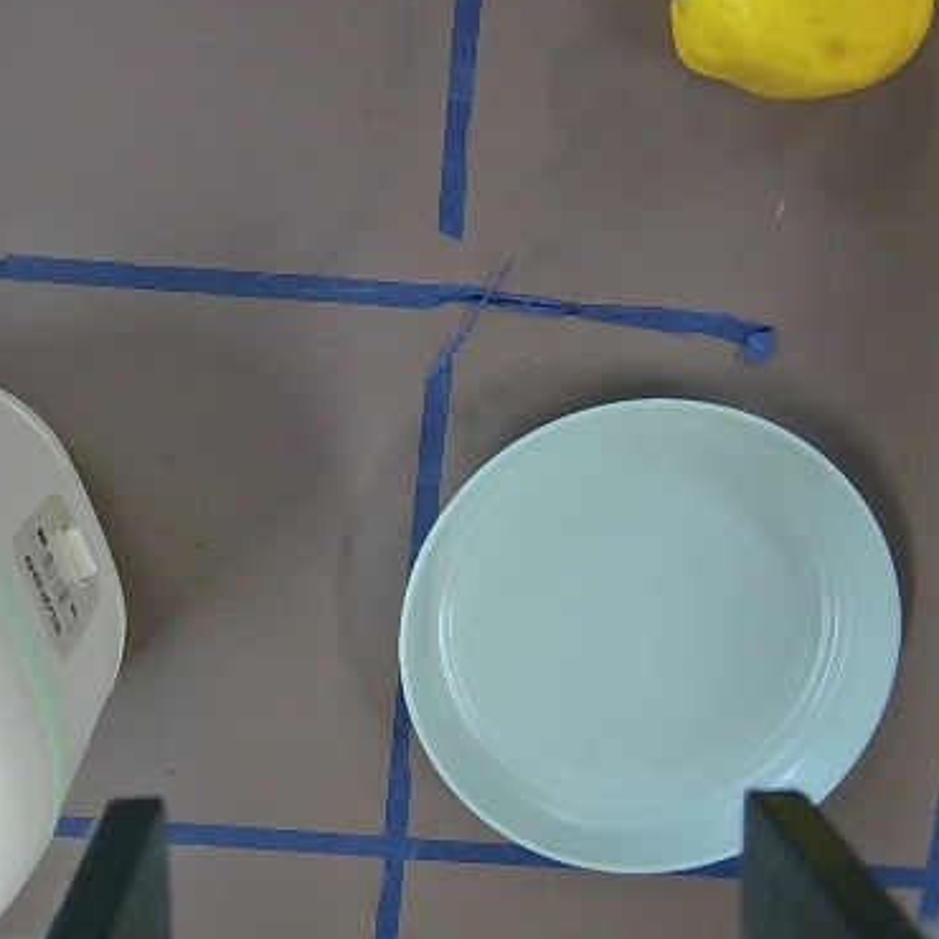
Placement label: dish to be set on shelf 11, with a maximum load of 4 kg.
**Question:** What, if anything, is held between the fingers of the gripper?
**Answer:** Nothing.

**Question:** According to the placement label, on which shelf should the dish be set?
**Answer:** Shelf 11

**Question:** How much further along its pointing direction must the tool tip go to reach the level of the small latch near column 69, row 562?
**Answer:** approx. 23.4 centimeters

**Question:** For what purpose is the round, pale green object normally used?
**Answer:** It is normally used for serving or holding food.

**Question:** Do you need to move left to be aligned with the small latch near column 69, row 562? (yes/no)
**Answer:** yes

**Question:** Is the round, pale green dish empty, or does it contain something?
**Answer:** The dish is empty.

